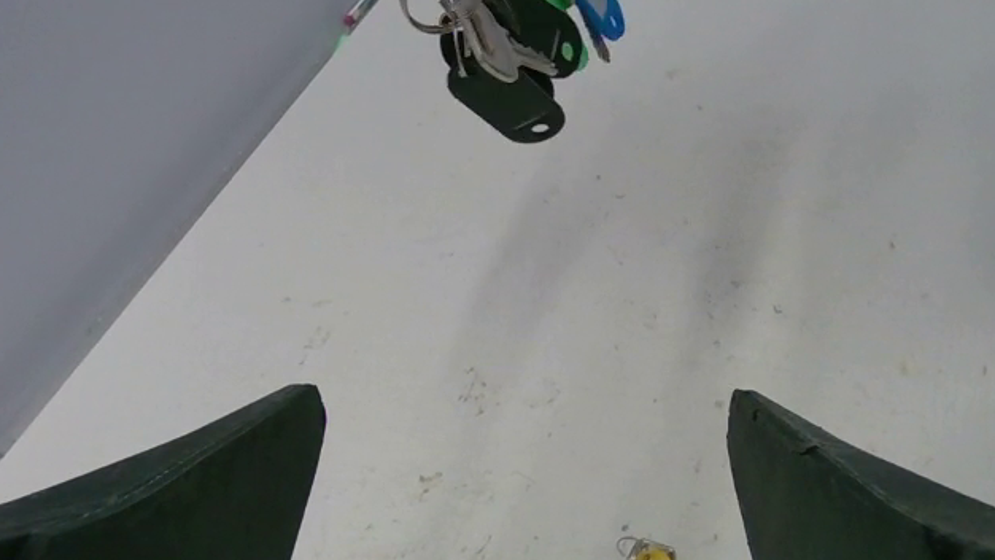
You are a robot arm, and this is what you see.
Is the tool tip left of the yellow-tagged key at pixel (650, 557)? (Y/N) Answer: Y.
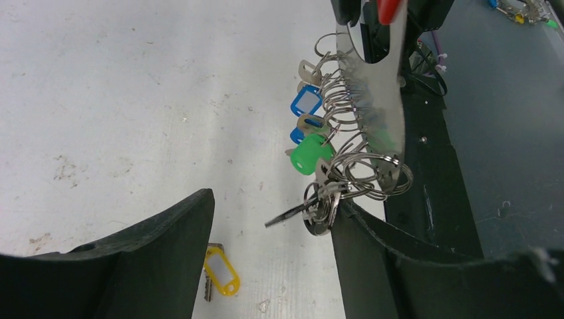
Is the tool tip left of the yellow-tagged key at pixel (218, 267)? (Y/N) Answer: N.
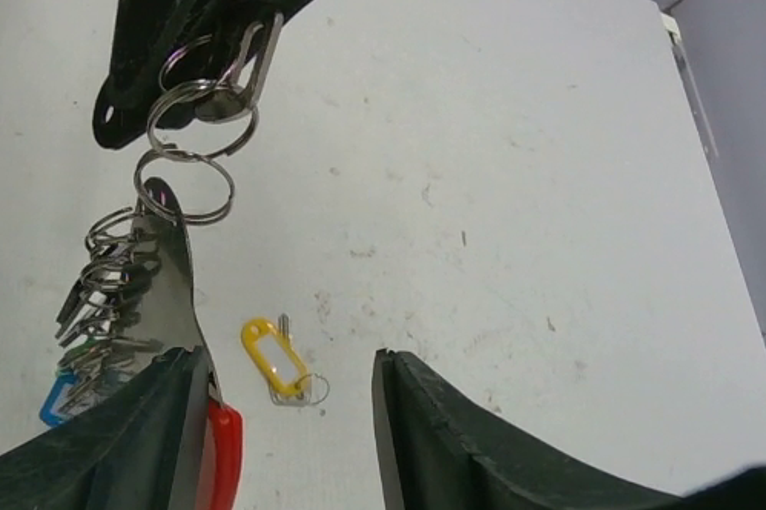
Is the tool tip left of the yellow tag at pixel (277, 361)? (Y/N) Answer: N.
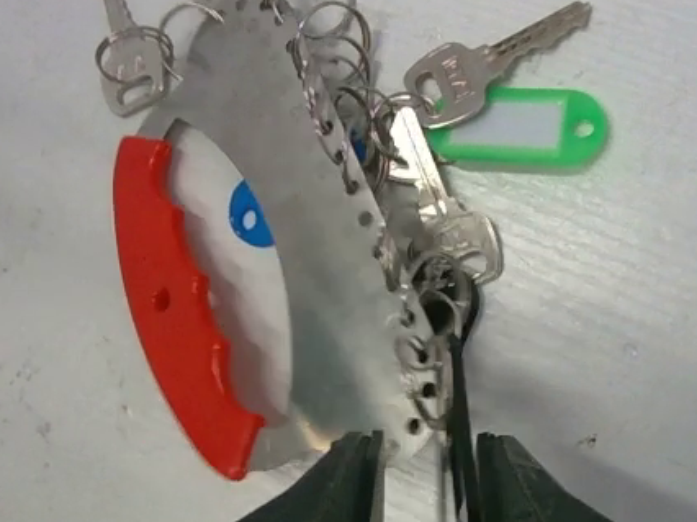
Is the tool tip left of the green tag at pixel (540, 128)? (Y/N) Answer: Y.
